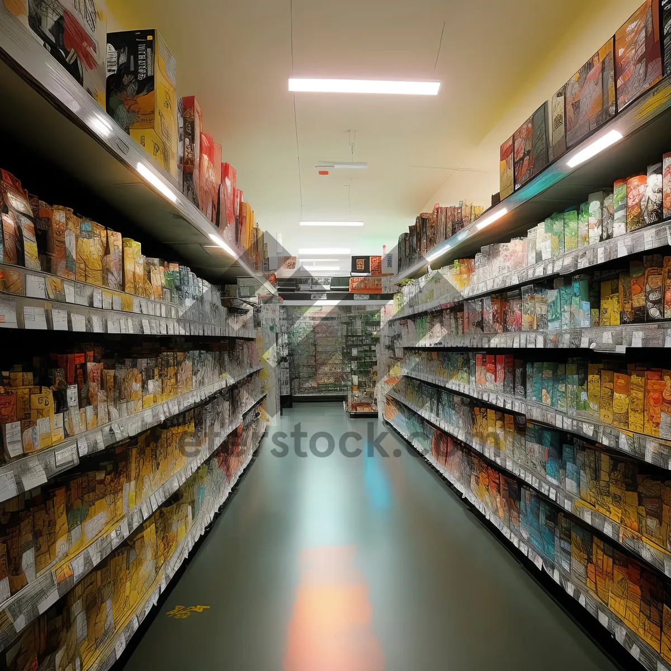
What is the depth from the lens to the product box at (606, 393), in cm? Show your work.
Edges: (607, 370), (606, 424)
Physical span across the view ≈ 24.8 cm
Apparent span = sqrt((607 - 606)^2 + (424 - 370)^2) = 54 px
Focal length ≈ 420 px
Distance = focal length * physical span / apparent span = 420 * 24.8 / 54 = 192.9 cm
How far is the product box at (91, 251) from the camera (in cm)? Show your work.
Edges: (92, 221), (88, 282)
Physical span across the view ≈ 23.5 cm
Apparent span = sqrt((92 - 88)^2 + (282 - 221)^2) = 61 px
Distance = focal length * physical span / apparent span = 420 * 23.5 / 61 = 161.8 cm
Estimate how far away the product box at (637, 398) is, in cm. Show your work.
Edges: (637, 370), (635, 432)
Physical span across the view ≈ 25.6 cm
Apparent span = sqrt((637 - 635)^2 + (432 - 370)^2) = 62 px
Distance = focal length * physical span / apparent span = 420 * 25.6 / 62 = 173.4 cm
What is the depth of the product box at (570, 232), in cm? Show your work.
Edges: (571, 209), (571, 250)
Physical span across the view ≈ 21.4 cm
Apparent span = 250 - 209 = 41 px
Distance = focal length * physical span / apparent span = 420 * 21.4 / 41 = 219.2 cm
